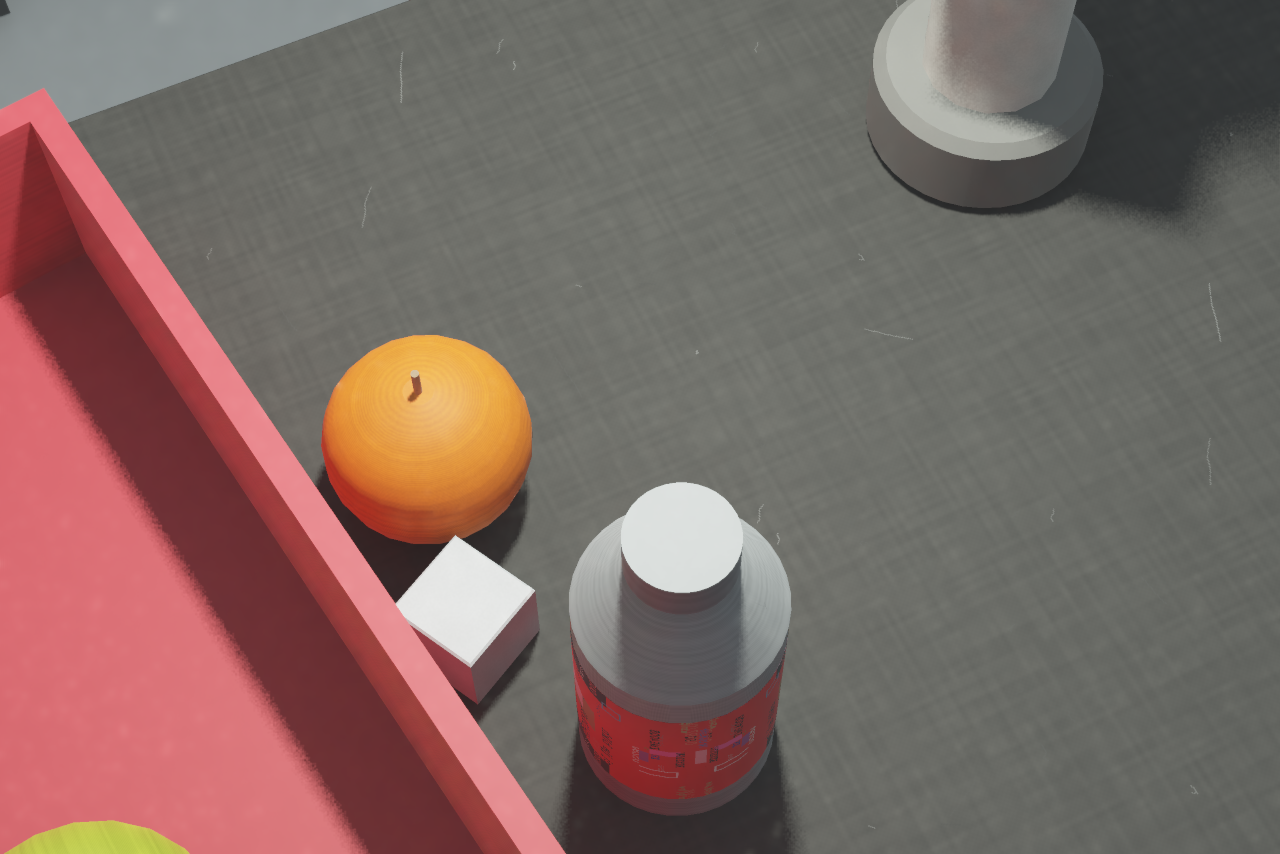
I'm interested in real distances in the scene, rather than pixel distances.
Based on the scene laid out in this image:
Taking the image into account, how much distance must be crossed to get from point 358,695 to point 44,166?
19.5 cm

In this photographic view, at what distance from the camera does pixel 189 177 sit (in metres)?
0.72

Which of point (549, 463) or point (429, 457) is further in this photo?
point (549, 463)

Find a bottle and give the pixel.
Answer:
(678, 651)

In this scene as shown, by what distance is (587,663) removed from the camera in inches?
21.24

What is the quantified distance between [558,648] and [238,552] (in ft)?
0.34

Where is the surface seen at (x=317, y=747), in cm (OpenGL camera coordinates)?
(-9.5, -9.4, -61.5)

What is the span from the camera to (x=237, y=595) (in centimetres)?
63.9

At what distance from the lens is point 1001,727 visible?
0.62m

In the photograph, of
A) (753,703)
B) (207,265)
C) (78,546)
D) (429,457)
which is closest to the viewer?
(753,703)

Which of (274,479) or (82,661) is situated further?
(82,661)

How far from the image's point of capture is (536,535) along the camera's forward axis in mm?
651

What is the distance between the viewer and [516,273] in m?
0.70

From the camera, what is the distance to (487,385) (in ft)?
2.02

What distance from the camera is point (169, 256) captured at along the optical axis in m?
0.70

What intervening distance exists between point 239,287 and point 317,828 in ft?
0.63

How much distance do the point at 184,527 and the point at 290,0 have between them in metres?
1.26

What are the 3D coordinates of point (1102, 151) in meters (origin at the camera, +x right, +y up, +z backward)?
(0.160, 0.095, -0.722)
